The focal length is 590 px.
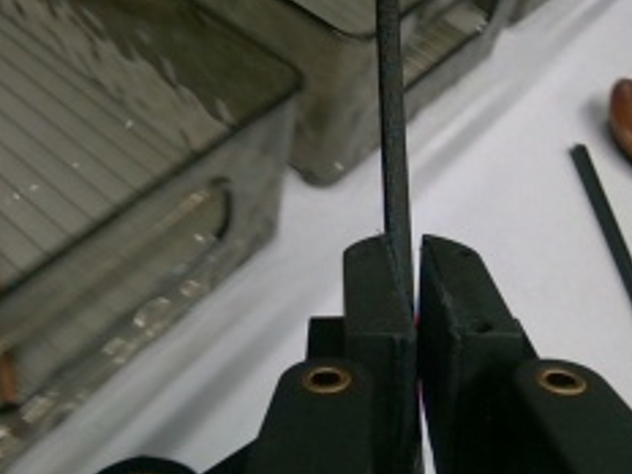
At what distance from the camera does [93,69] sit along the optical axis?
0.26 m

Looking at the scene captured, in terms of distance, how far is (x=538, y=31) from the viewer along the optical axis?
34.5 centimetres

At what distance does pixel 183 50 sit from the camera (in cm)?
20.9

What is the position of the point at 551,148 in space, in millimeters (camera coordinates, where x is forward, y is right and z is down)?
(289, 118, -44)

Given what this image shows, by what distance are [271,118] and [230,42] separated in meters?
0.04

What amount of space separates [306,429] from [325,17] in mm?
294

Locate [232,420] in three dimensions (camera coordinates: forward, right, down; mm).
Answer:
(194, -27, 60)

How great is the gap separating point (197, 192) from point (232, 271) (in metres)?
0.06

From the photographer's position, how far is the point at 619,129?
28.6 centimetres

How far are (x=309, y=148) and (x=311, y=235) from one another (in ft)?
0.12

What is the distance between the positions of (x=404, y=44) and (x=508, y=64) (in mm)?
133

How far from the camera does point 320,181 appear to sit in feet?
0.82

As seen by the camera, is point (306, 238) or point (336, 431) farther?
point (306, 238)

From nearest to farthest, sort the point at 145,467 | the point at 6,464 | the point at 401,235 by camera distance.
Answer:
1. the point at 145,467
2. the point at 401,235
3. the point at 6,464

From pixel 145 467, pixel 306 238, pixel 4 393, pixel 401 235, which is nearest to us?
pixel 145 467

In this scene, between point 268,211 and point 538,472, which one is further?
point 268,211

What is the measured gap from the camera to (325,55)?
0.652ft

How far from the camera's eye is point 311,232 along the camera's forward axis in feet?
0.79

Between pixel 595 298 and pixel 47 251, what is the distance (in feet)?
0.70

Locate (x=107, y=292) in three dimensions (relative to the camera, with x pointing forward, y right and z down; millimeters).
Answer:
(158, -54, 15)

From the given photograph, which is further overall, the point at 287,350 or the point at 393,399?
the point at 287,350

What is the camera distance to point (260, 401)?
198 millimetres

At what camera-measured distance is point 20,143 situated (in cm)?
24.4
